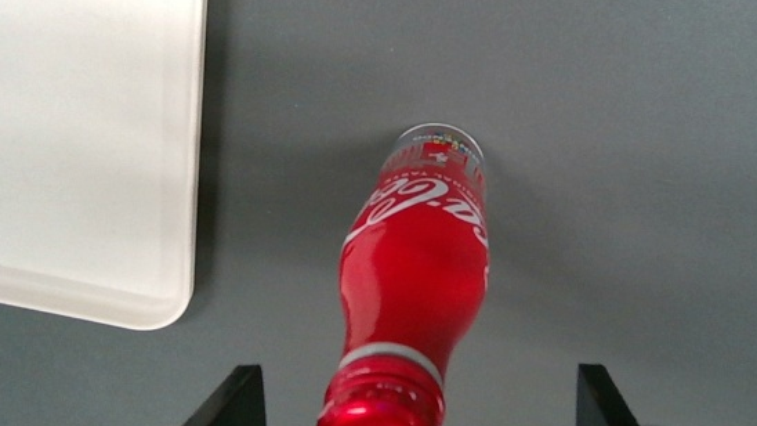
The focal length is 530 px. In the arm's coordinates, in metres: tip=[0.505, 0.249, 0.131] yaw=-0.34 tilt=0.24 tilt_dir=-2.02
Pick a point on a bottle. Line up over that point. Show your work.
Bottle: pixel (412, 273)
Going straight down, the gripper lands at: (415, 374)
Gap right in the image ≈ -0.001 m
Gap up in the image ≈ 0.029 m
Image right, in the arm's axes = (cos(yaw), sin(yaw)) = (cos(-0.34), sin(-0.34)) = (0.943, -0.333)
Image up, in the arm's axes = (-sin(yaw), cos(yaw)) = (0.333, 0.943)
Move = gap right × image right + gap up × image up = -0.001 × (0.943, -0.333) + 0.029 × (0.333, 0.943) = (0.009, 0.028) m
Goal = tip + move = (0.505, 0.249) + (0.009, 0.028) = (0.514, 0.277) m
Distance to move = √(0.009² + 0.028²) = 0.029 m
Lined up before moving (within 0.02 m)? 0.029 ≥ 0.02, so no
